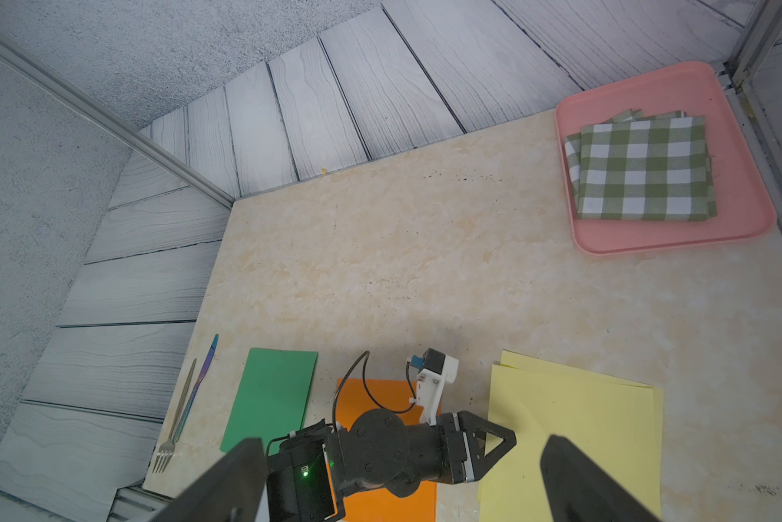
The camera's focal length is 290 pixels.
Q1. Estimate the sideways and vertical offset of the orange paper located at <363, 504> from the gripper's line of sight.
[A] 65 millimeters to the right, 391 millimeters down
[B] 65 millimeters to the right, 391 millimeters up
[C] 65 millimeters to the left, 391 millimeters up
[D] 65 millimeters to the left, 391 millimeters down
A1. [D]

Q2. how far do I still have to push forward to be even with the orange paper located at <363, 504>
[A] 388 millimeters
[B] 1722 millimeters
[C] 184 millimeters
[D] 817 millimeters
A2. [C]

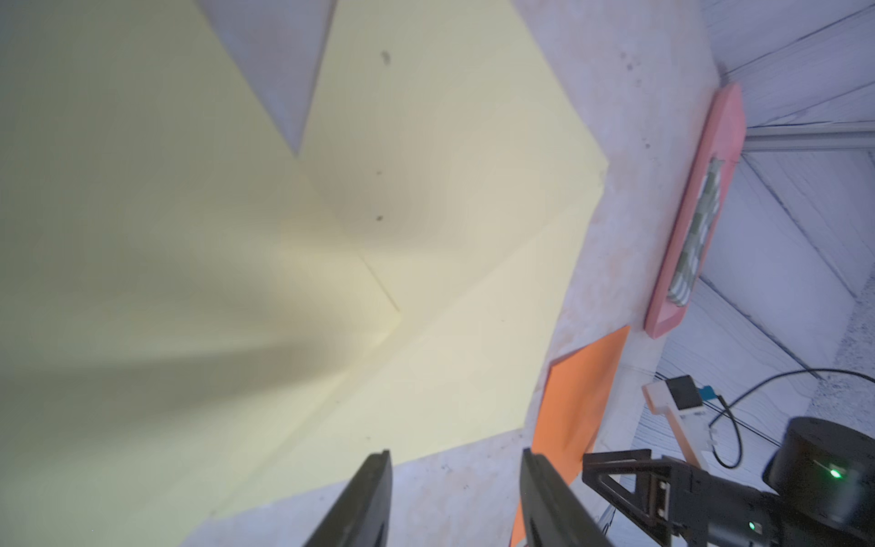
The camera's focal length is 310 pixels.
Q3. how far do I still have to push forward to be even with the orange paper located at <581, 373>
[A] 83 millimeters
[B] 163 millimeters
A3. [B]

